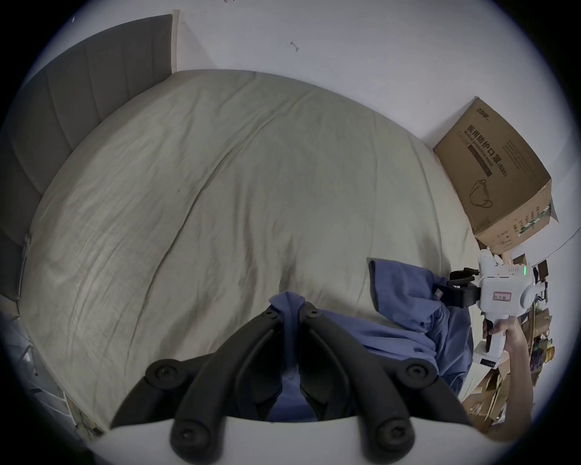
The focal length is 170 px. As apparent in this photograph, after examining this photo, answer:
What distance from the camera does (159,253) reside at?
0.168m

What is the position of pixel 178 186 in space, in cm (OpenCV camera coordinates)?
(-16.3, -6.9, 21.2)

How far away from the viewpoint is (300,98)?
449mm

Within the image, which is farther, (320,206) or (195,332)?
(320,206)

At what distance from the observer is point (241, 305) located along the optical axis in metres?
0.172

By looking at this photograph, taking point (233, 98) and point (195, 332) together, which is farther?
point (233, 98)

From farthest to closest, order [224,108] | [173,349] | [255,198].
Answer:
[224,108], [255,198], [173,349]

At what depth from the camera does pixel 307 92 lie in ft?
1.650

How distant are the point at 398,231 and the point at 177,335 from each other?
373 millimetres

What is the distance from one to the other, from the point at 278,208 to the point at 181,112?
0.361m

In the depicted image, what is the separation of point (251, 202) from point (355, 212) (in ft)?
0.546

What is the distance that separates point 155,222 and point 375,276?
313 mm

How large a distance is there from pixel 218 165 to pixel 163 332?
0.801 feet

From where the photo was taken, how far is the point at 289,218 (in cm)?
23.4

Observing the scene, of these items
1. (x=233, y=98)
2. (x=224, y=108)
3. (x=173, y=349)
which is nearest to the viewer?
(x=173, y=349)

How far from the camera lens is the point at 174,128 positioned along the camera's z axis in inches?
10.37

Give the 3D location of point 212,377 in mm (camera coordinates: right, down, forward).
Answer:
(-27, 50, 42)

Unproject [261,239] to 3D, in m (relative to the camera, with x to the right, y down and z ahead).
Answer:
(-0.035, 0.008, 0.210)

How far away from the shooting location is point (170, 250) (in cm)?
17.4

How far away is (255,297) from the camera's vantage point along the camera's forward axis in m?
0.179

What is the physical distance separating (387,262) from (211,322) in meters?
0.251

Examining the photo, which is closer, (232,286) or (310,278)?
(232,286)

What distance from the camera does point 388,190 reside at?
33.0cm
